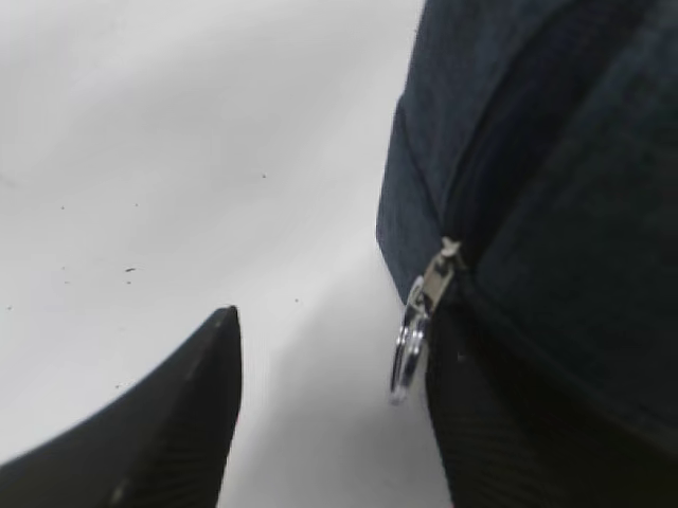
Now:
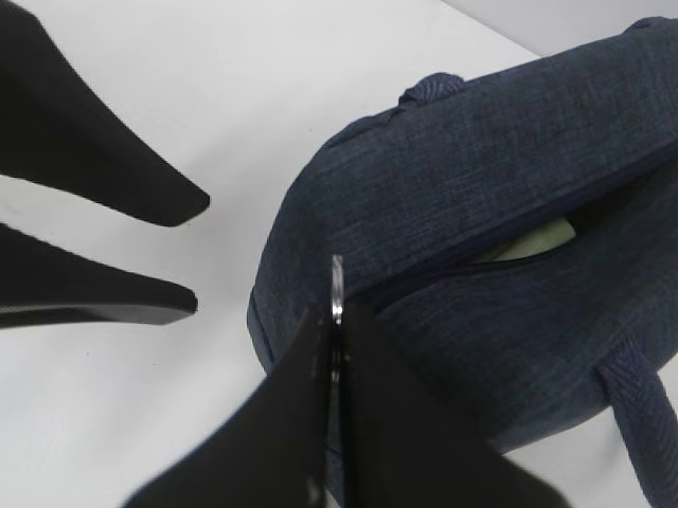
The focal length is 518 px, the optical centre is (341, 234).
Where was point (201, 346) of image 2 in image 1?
[273, 337]
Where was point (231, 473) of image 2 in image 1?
on the gripper
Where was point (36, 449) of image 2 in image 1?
out of view
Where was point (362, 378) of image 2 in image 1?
on the gripper
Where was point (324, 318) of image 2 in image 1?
on the gripper
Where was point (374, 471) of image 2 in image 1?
on the gripper
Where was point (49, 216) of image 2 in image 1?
[30, 176]
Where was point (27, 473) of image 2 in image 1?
out of view
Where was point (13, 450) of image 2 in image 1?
out of view
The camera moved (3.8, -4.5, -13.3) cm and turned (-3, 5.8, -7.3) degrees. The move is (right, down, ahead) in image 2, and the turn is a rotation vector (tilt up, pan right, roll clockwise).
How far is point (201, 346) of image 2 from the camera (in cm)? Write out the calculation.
Match in image 1: (273, 337)
Lens distortion: small
With the camera's turn undone = (273, 337) rotated by (3, -5.8, 7.3) degrees = (209, 298)
Shift in y = 298 - 346 = -48 px
Pixels from centre = 298 - 234 = 64 px
Depth = (focal length * move down - pixels from centre * move ahead) / shift = (518 * (-4.5) - 64 * (-13.3)) / (-48) = (-2331 - (-851.2)) / (-48) = -1479.8 / (-48) = 30.8 cm
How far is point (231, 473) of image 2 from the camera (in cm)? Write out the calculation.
Match in image 1: it moves with the camera, so can't triangulate
Depth by eye ~ 6.2 cm
